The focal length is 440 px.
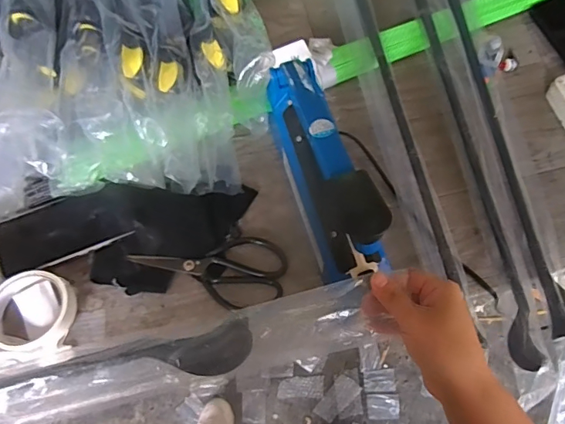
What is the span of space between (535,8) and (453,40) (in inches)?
6.00

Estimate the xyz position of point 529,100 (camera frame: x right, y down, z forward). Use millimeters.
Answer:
(342, -152, 584)

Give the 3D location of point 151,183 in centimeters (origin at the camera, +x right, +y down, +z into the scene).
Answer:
(-13.8, -2.6, 53.0)

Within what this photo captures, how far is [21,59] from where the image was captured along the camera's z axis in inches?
20.99

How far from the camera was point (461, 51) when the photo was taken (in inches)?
23.56

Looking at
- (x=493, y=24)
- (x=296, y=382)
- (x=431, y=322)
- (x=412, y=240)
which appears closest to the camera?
(x=431, y=322)

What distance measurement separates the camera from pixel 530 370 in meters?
0.435

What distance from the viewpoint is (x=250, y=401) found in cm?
115.5

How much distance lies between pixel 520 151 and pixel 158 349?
0.483 m

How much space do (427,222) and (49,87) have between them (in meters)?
0.439

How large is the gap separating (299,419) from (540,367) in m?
0.832

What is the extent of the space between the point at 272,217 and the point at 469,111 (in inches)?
11.33

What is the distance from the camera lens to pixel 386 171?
544 mm

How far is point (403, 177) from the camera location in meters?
0.532

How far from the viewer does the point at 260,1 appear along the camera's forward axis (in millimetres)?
690

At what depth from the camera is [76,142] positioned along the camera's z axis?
55.4cm

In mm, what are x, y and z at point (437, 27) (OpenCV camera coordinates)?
(215, -246, 612)

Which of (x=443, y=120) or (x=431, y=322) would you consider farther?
(x=443, y=120)

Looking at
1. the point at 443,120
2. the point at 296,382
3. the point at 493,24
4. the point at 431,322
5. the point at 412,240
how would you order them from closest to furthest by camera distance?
the point at 431,322 < the point at 412,240 < the point at 443,120 < the point at 493,24 < the point at 296,382

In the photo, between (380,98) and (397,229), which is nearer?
(397,229)

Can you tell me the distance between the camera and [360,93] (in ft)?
1.948

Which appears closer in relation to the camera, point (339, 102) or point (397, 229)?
point (397, 229)

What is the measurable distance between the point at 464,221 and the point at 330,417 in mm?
815
